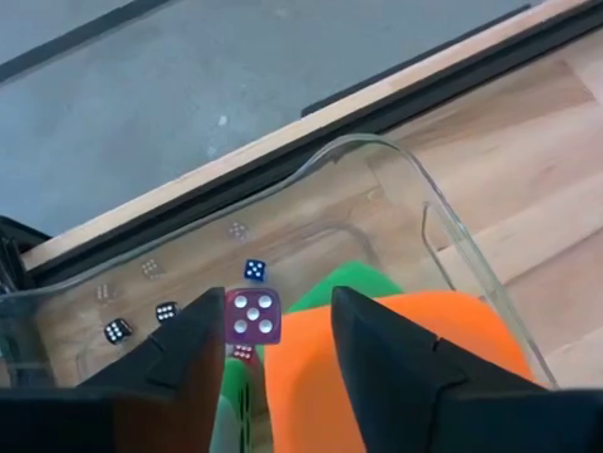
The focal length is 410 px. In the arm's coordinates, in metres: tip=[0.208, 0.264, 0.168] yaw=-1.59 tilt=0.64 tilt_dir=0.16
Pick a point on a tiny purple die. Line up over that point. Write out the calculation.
Tiny purple die: at (250, 327)
Going straight down, the gripper lands at: (282, 301)
Error right in the image ≈ -0.008 m
Error up in the image ≈ -0.006 m
Image right, in the arm's axes = (cos(yaw), sin(yaw)) = (cos(-1.59), sin(-1.59)) = (-0.019, -1.000)
Image up, in the arm's axes = (-sin(yaw), cos(yaw)) = (1.000, -0.019)
Move = error right · image right + error up · image up = -0.008 · (-0.019, -1.000) + (-0.006) · (1.000, -0.019) = (-0.006, 0.008) m
Target = tip + move = (0.208, 0.264) + (-0.006, 0.008) = (0.202, 0.272) m
Distance to move = √((-0.006)² + 0.008²) = 0.010 m
Already lined up (within 0.02 m)? 0.010 < 0.02, so yes
